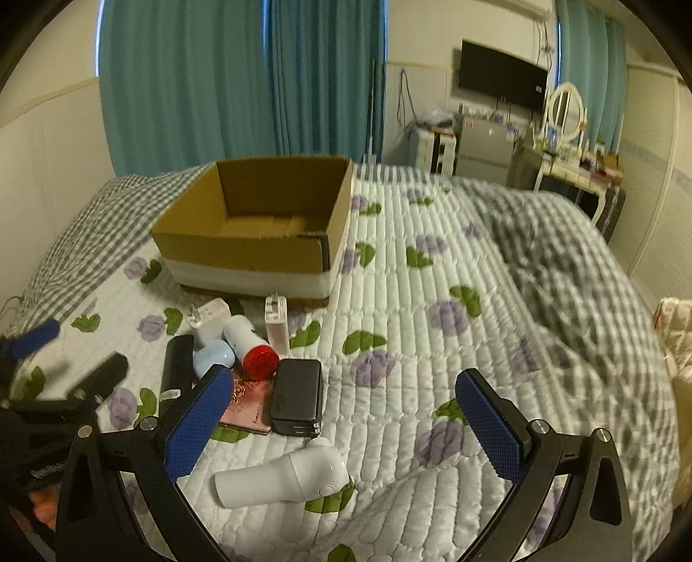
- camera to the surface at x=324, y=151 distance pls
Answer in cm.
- 204.7 cm
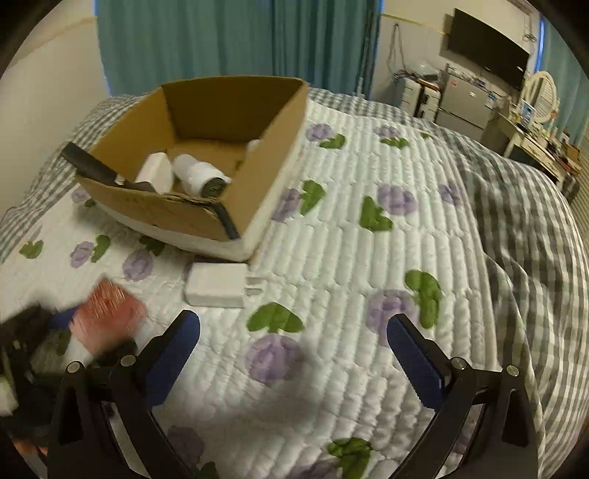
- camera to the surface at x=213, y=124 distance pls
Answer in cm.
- 28.3 cm
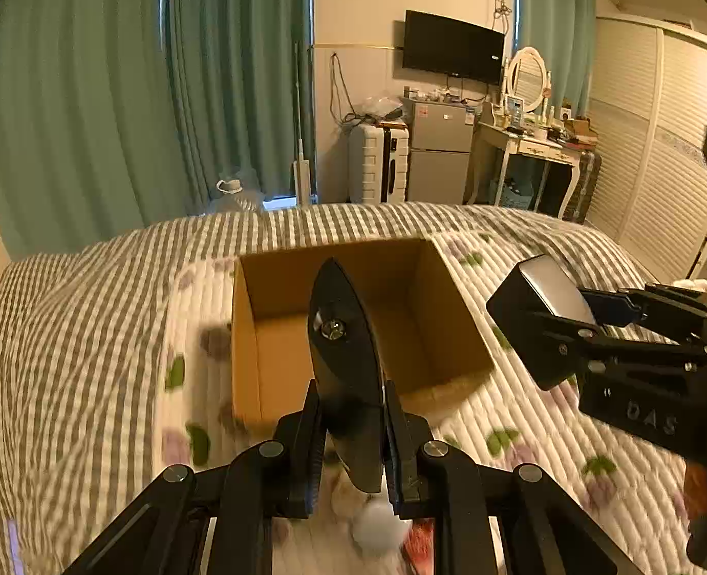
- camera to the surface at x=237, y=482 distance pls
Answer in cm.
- 5.7 cm
